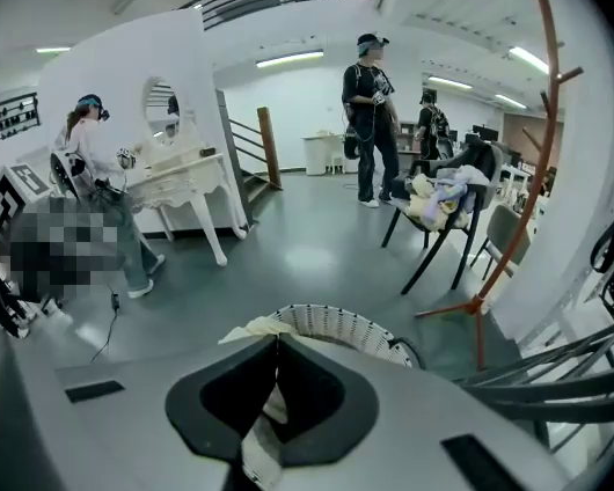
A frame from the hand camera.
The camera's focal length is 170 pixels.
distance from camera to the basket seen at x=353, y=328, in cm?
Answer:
43.8 cm
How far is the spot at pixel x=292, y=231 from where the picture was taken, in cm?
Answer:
164.2 cm
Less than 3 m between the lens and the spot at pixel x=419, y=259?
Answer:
yes
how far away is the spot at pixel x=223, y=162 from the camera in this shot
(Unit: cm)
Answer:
124.9 cm
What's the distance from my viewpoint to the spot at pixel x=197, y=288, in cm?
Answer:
107.8 cm
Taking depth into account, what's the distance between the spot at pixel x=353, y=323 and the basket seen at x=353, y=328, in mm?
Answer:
19 mm
